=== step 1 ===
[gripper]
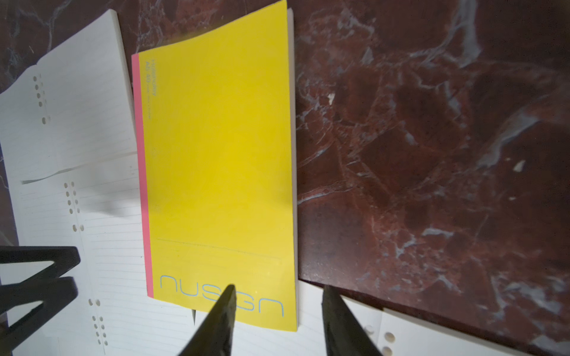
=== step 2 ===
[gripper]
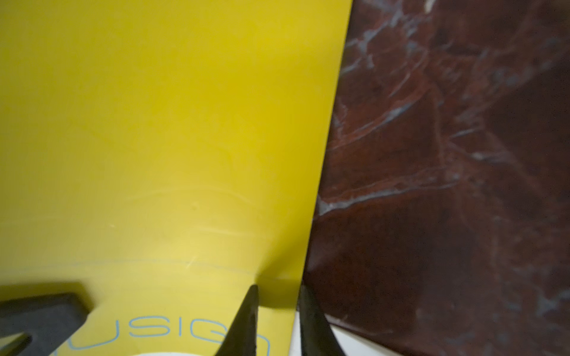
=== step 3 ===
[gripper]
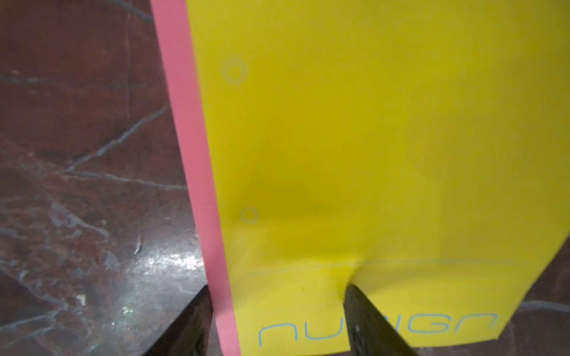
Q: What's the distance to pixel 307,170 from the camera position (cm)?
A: 7.1 cm
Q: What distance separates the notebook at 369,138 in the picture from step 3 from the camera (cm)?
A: 6.8 cm
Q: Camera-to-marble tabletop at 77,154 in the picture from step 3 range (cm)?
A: 7.5 cm
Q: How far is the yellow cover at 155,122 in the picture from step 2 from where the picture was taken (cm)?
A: 7.7 cm
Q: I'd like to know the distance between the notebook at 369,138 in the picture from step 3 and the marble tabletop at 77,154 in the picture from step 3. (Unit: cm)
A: 10.7 cm
